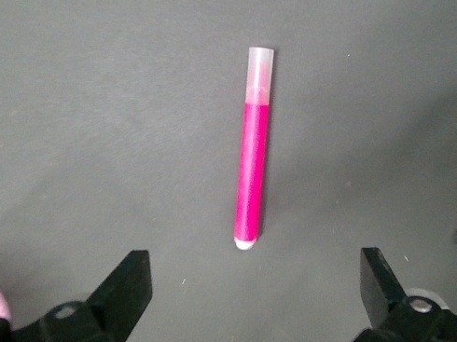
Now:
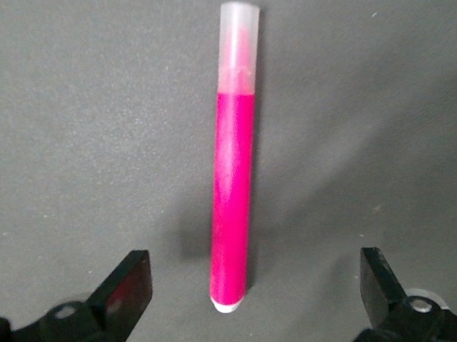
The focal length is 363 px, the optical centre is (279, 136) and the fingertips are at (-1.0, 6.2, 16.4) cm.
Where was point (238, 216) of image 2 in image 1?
[255, 184]
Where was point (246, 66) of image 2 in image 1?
[264, 87]
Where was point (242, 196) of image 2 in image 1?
[259, 171]
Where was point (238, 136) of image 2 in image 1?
[258, 131]
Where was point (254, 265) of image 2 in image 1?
[264, 218]
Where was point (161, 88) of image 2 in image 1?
[207, 98]
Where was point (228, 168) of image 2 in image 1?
[250, 152]
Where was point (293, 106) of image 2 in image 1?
[294, 113]
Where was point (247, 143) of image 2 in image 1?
[263, 136]
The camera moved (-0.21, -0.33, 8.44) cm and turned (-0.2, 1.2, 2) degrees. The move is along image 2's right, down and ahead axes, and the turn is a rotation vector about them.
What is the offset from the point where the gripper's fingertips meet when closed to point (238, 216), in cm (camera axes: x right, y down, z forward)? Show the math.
In image 1: (255, 184)
Lens distortion: small
Without the rotation = (255, 184) rotated by (0.2, -1.2, -2) degrees = (249, 184)
Disparity in y = 184 - 216 = -32 px
Pixels from centre = 184 - 136 = 48 px
Depth = (focal length · move down - pixels from centre · move ahead) / disparity = (363 · (-0.33) - 48 · 8.44) / (-32) = (-119.79 - 405.12) / (-32) = -524.91 / (-32) = 16.4 cm
Right of the camera = (x - centre x) · depth / focal length = (238 - 279) · 16.4 / 363 = -1.9 cm
Down from the camera = (y - centre y) · depth / focal length = (216 - 136) · 16.4 / 363 = 3.6 cm
Offset = (right, down, depth) - fingertips = (-1.9, 3.6, 16.4) - (-1.0, 6.2, 16.4) = (-0.9, -2.6, 0.0) cm
Between the fingers? no
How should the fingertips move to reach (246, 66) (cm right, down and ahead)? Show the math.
In image 1: (264, 87)
Lens distortion: small
Without the rotation = (264, 87) rotated by (0.2, -1.2, -2) degrees = (255, 86)
Disparity in y = 86 - 66 = 20 px
Pixels from centre = 86 - 136 = -50 px
Depth = (focal length · move down - pixels from centre · move ahead) / disparity = (363 · (-0.33) - (-50) · 8.44) / 20 = (-119.79 - (-422)) / 20 = 302.21 / 20 = 15.1 cm
Right of the camera = (x - centre x) · depth / focal length = (246 - 279) · 15.1 / 363 = -1.4 cm
Down from the camera = (y - centre y) · depth / focal length = (66 - 136) · 15.1 / 363 = -2.9 cm
Offset = (right, down, depth) - fingertips = (-1.4, -2.9, 15.1) - (-1.0, 6.2, 16.4) = (-0.4, -9.1, -1.3) cm
Between the fingers? no
